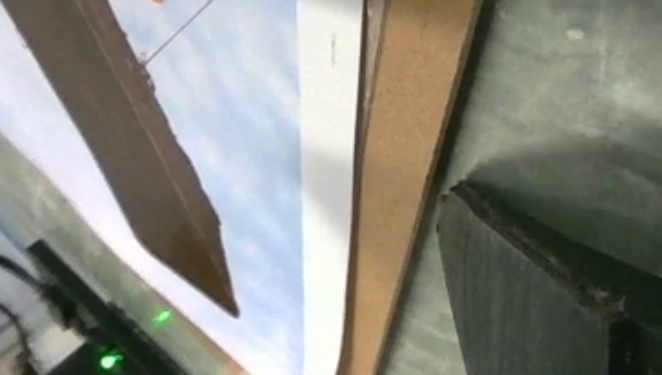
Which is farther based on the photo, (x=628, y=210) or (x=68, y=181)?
(x=68, y=181)

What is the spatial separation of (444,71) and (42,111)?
22.9 cm

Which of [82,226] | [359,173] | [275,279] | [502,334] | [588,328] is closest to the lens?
[588,328]

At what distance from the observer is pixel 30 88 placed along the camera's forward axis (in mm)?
305

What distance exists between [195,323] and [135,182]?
0.07 meters

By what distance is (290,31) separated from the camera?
153 mm

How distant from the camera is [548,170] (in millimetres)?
136

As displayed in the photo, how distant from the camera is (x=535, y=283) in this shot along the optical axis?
0.345 ft

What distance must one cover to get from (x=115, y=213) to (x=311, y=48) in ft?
0.64

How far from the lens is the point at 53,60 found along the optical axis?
267 mm

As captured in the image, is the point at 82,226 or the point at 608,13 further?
the point at 82,226

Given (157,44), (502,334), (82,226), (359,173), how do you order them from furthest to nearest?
(82,226), (157,44), (359,173), (502,334)

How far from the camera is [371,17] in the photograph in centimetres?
13.4

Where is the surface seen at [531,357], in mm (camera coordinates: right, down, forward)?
(25, 21, 108)

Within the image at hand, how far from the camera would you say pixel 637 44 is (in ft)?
0.36

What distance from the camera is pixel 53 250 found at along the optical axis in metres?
0.48

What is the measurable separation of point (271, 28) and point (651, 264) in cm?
8.0

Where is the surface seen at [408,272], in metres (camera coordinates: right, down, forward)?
(0.017, 0.019, 0.189)

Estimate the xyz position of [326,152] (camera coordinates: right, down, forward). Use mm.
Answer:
(-1, -8, 171)

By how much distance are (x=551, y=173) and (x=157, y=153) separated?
14.2 cm

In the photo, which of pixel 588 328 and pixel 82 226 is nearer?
pixel 588 328

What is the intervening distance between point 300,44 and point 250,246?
0.10 metres

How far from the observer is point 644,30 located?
107 millimetres
